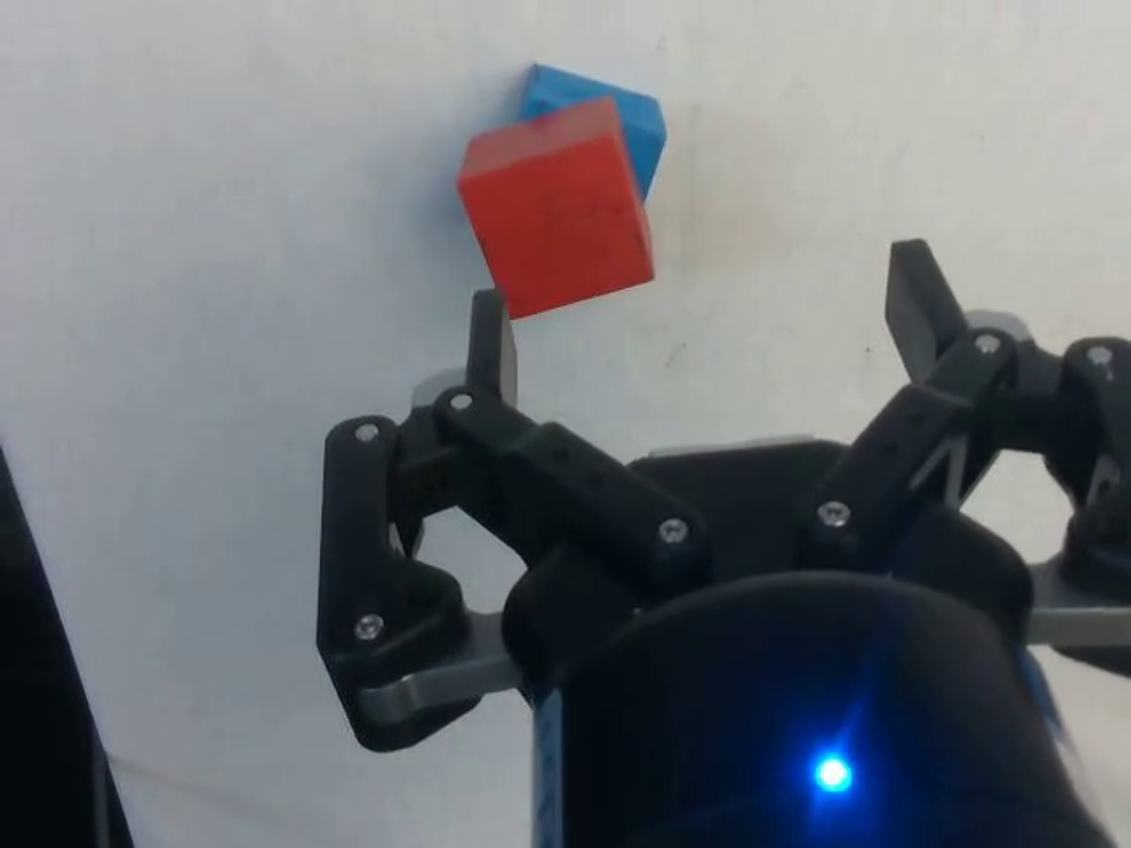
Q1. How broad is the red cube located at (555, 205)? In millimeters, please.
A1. Approx. 50mm

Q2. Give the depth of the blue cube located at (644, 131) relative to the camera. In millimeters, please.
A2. Approx. 363mm

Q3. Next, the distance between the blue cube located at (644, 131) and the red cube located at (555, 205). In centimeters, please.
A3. Approx. 5.9cm

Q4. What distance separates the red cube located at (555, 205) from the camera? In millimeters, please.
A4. Approx. 324mm

